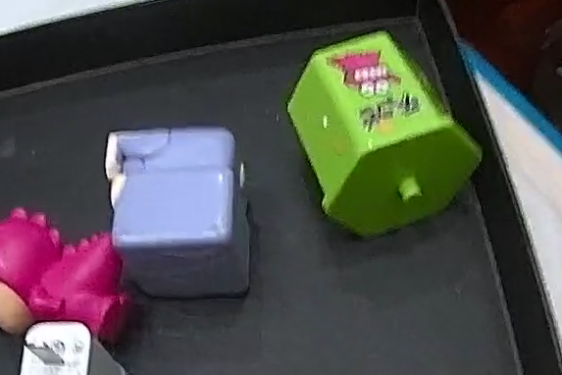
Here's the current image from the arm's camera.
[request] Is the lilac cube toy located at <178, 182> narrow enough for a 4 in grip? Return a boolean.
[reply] True
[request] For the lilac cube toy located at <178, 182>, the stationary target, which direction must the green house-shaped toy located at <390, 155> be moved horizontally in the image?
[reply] Left.
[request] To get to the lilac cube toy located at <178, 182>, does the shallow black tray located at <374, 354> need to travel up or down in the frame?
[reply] Up.
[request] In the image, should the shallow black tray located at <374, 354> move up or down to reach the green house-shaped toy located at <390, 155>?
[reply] Up.
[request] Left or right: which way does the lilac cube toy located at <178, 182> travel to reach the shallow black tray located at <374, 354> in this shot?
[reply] Right.
